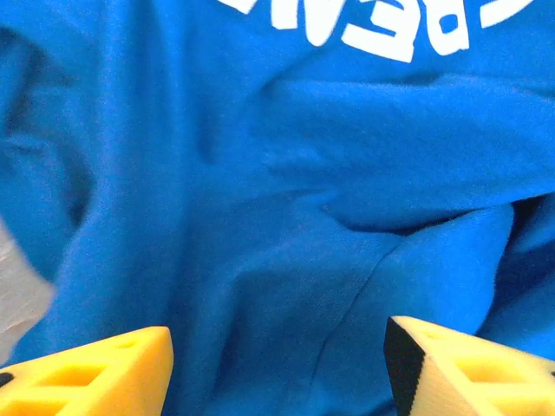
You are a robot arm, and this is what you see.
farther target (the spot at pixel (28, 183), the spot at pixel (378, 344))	The spot at pixel (28, 183)
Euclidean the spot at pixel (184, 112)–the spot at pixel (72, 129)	48 mm
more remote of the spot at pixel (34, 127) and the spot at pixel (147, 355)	The spot at pixel (34, 127)
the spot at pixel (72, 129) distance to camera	139 mm
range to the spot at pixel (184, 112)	133 mm
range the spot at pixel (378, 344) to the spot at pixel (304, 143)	81 mm
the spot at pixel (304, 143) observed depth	141 mm
